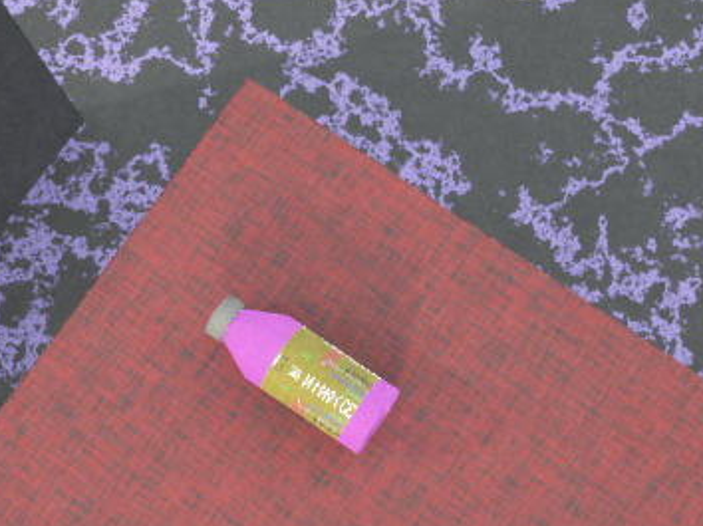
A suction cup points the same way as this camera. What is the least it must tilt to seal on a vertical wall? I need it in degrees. 77 deg.
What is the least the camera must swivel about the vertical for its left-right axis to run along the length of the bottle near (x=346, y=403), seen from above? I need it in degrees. 35 deg.
